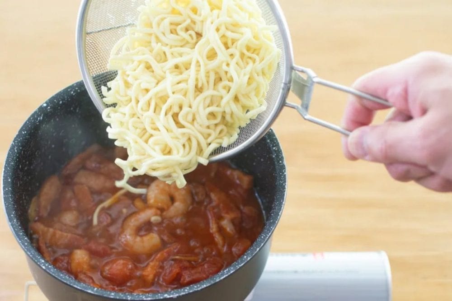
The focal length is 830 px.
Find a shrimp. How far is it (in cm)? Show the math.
Pixel: (133, 236)
Edges: (139, 211), (139, 253)
Size in pixels = 253 − 211 = 42 px
Real size ≈ 3.2 cm
Depth = focal length × real size ÷ size in pixels = 830 × 3.2 ÷ 42 = 63.2 cm
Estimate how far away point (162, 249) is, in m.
0.62
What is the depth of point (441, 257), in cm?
70.0
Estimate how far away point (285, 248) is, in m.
0.71
